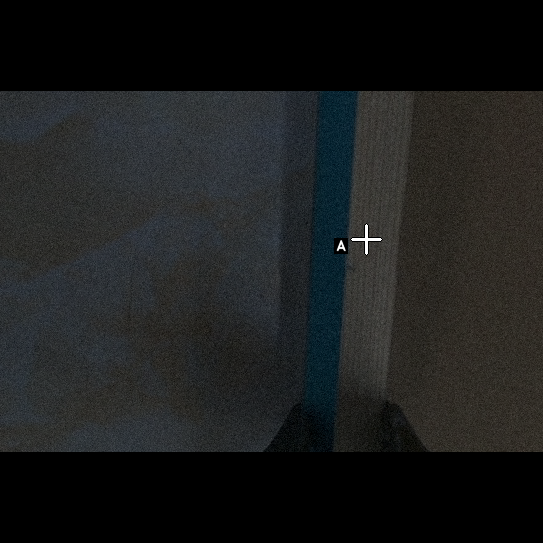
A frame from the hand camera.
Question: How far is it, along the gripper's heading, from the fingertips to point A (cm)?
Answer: around 2.6 cm

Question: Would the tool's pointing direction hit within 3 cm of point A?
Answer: no

